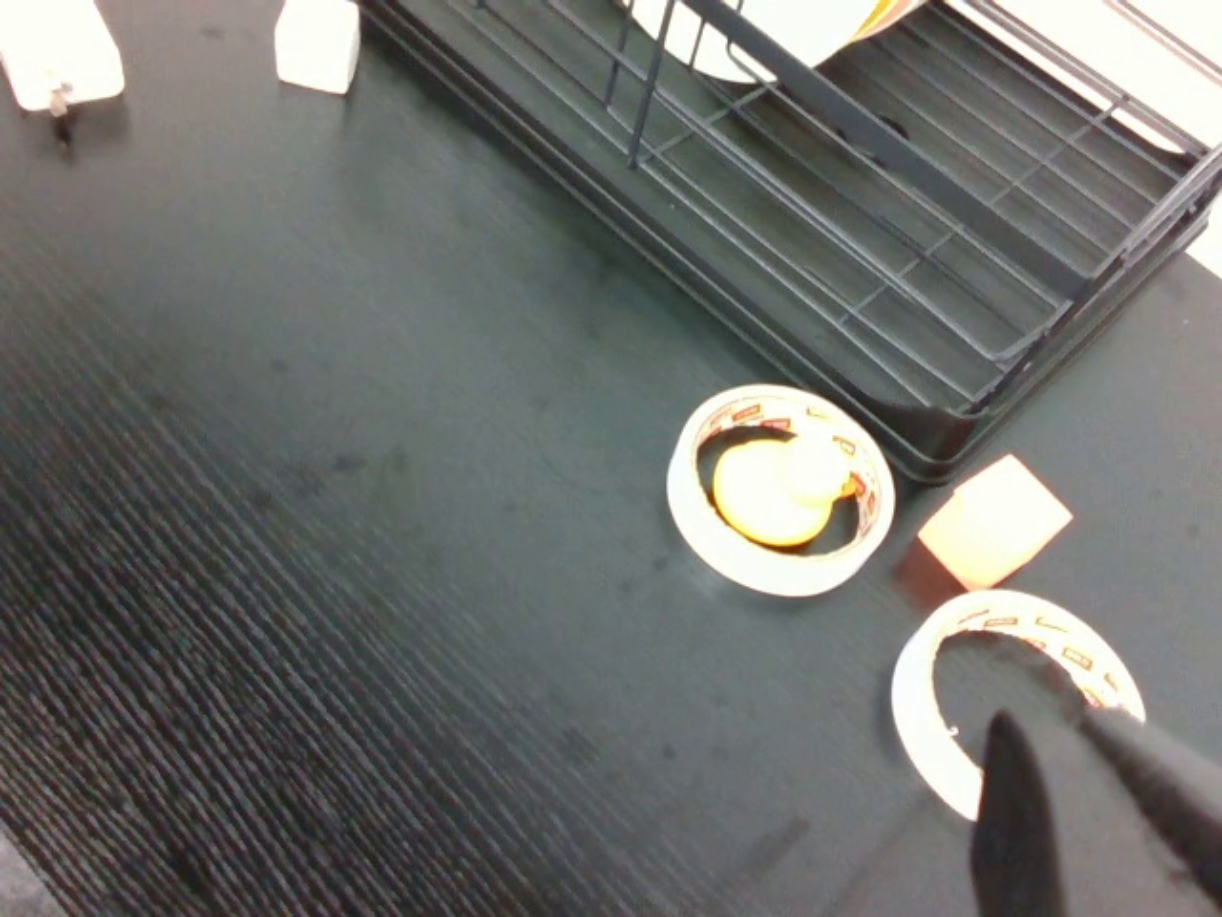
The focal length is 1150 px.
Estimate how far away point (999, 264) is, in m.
0.594
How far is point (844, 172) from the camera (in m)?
0.610
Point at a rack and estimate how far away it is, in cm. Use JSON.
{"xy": [913, 218], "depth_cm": 60.2}
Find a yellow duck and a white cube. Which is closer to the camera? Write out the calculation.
Yellow duck: at (778, 488), depth ≈ 46.9 cm
White cube: at (316, 29), depth ≈ 56.3 cm
Compare the depths: 46.9 < 56.3
Answer: yellow duck
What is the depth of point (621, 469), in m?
0.493
